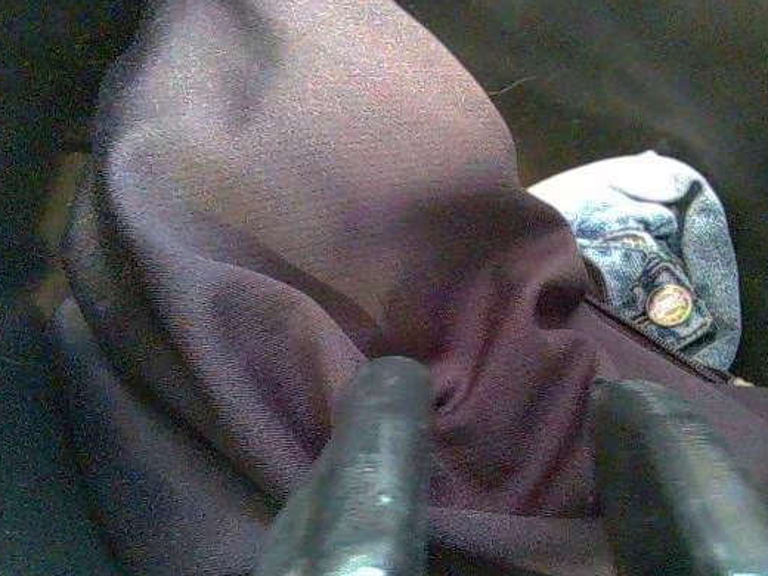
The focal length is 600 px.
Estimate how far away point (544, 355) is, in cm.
13.0
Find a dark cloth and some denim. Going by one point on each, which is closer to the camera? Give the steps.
Dark cloth: pixel (303, 207), depth ≈ 12.6 cm
Denim: pixel (646, 214), depth ≈ 25.6 cm
Compare the depths: 12.6 < 25.6
Closer: dark cloth
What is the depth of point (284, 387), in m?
0.108
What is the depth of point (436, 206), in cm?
13.6
